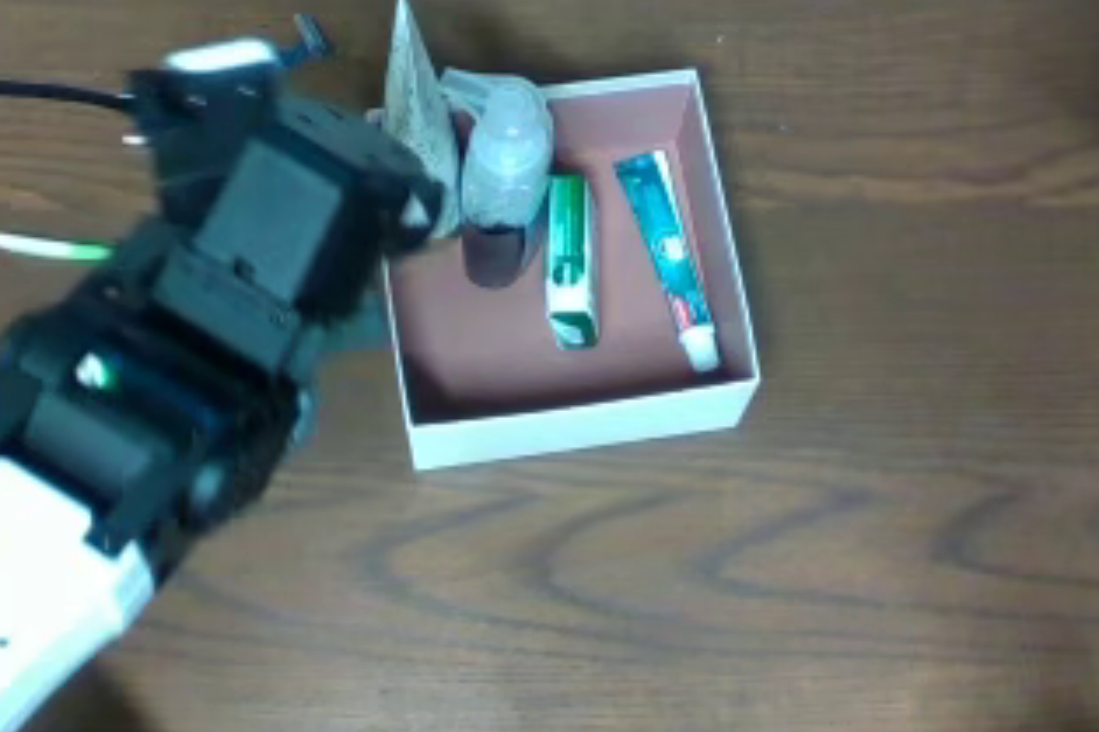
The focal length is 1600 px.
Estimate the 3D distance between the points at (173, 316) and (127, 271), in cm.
12.2
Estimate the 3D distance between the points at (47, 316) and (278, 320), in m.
0.07
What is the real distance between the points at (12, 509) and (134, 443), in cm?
3.9
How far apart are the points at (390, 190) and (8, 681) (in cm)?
19.1
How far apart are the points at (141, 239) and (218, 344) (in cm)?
12.9
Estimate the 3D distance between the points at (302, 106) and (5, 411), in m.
0.14
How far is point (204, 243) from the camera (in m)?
0.51
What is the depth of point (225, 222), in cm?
50.9
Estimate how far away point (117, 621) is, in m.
0.47
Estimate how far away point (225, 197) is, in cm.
50.8
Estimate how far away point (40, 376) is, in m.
0.47
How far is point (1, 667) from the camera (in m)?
0.44
